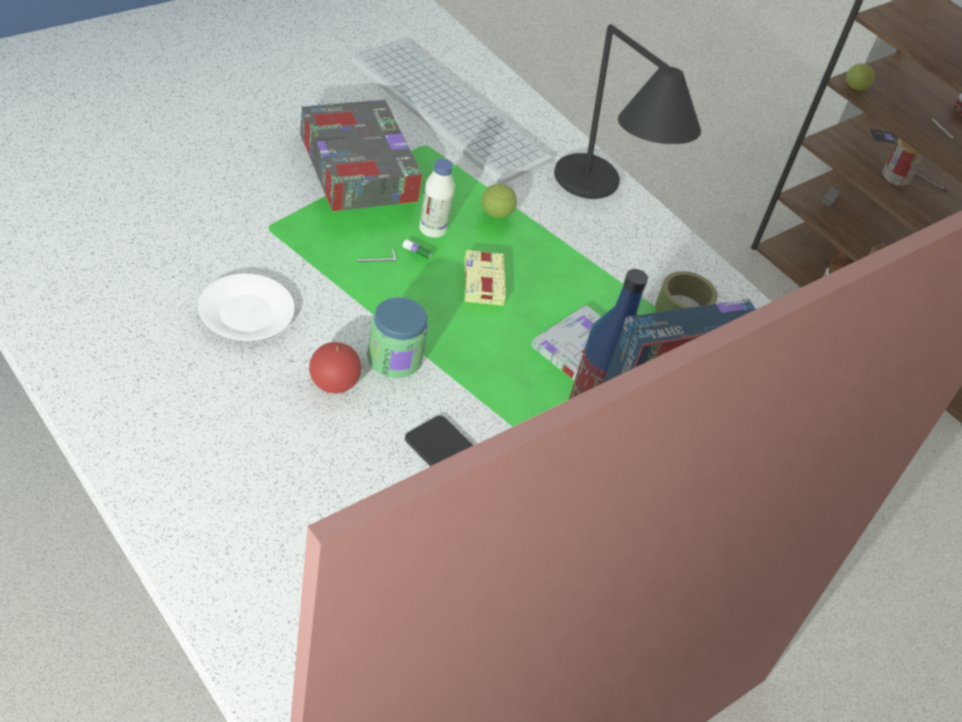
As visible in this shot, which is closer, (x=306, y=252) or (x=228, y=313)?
(x=228, y=313)

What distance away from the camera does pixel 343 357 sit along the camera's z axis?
1.75 m

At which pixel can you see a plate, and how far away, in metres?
(246, 306), 1.874 metres

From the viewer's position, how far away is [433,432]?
5.760 feet

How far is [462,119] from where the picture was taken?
226.9 cm

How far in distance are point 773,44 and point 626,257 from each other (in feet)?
8.06

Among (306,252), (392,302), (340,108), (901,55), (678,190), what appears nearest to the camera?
(392,302)

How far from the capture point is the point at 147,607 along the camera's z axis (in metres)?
2.40

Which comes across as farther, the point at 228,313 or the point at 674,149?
the point at 674,149

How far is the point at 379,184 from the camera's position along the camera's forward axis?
205.2 cm

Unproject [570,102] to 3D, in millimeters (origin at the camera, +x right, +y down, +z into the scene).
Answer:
(282, -813, 3810)

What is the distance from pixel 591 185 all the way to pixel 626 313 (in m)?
0.61

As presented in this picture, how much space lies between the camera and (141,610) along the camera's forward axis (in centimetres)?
238.9

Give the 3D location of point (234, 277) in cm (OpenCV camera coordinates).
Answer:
(-38.5, -13.0, 189.5)

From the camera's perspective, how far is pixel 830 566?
2136 mm

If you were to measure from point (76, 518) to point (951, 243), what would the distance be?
1.84 meters

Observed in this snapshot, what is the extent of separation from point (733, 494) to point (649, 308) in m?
0.57

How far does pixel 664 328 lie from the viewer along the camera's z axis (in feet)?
5.14
